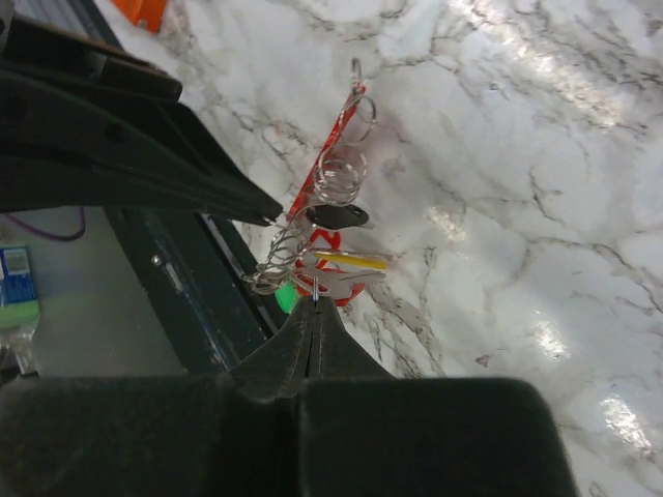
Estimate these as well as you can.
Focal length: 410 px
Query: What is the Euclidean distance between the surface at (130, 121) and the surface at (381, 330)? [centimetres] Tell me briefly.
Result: Somewhere around 19.3 centimeters.
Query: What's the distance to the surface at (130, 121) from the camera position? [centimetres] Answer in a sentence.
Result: That's 18.6 centimeters.
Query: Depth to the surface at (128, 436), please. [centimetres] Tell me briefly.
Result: Roughly 3.1 centimeters from the viewpoint.
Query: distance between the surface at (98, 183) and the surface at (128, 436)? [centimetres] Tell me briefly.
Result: Around 15.9 centimeters, point to point.
